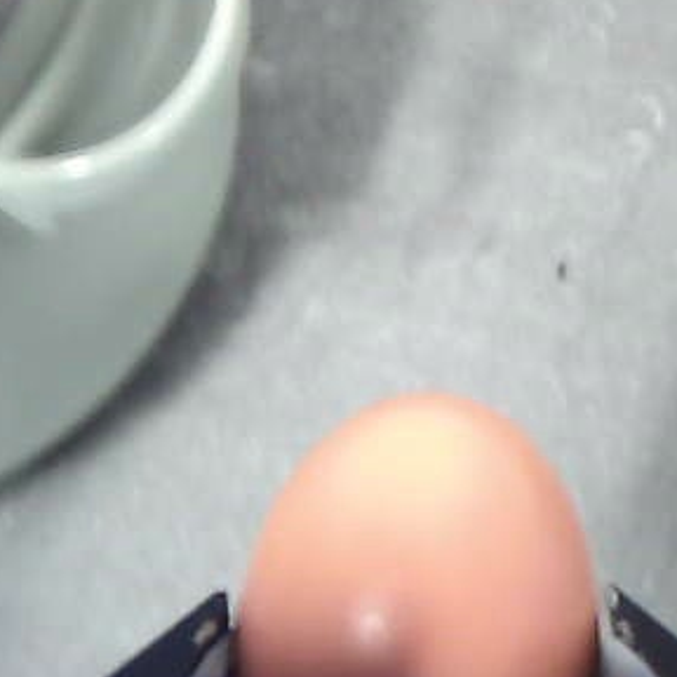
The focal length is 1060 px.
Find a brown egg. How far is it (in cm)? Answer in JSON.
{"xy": [414, 640], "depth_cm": 10.5}
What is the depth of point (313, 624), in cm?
10.9
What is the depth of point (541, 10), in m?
0.340
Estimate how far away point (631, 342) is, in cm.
30.7
